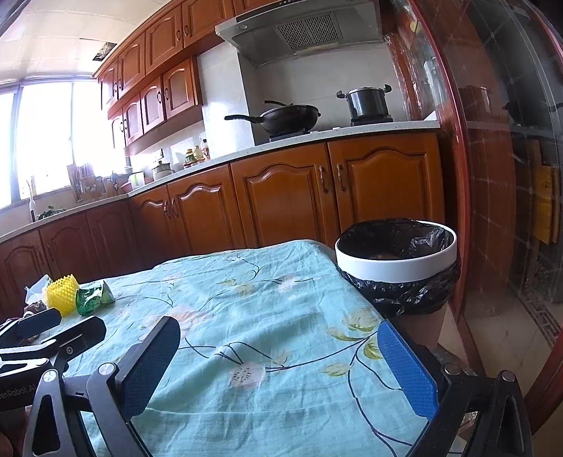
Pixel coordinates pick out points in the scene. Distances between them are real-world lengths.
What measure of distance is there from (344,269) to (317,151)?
0.691m

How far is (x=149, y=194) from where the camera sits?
1.326m

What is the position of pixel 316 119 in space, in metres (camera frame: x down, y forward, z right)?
(-0.587, 1.168, 0.184)

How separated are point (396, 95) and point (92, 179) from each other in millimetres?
2246

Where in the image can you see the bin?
(396, 255)

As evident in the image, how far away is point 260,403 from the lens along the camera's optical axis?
0.447 feet

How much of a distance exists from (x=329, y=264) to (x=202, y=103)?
4.808 feet

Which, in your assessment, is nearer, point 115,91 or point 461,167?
point 461,167

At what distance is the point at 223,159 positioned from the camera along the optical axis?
41.91 inches

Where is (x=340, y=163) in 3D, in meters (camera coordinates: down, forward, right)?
(-0.257, 0.896, 0.232)

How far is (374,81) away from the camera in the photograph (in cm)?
120.5

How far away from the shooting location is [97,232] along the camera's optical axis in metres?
1.184

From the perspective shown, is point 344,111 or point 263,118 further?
point 344,111

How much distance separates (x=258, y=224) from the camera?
3.605ft

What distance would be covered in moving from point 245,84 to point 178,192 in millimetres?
781

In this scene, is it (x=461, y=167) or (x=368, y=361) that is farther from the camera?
(x=461, y=167)

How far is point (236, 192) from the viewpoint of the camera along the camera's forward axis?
1096mm

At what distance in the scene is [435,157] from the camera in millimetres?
750
